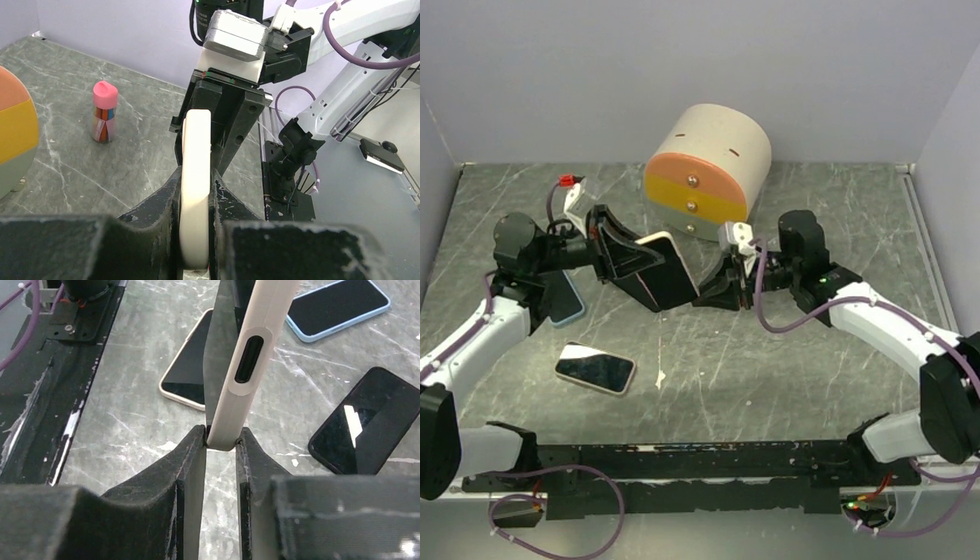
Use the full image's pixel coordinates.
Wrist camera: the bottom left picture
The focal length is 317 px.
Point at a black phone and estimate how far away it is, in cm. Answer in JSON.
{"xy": [367, 420], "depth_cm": 36.0}
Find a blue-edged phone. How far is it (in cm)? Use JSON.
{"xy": [336, 305], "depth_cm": 44.8}
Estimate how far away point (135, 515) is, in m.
0.04
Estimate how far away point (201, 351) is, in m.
0.41
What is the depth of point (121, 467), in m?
0.35
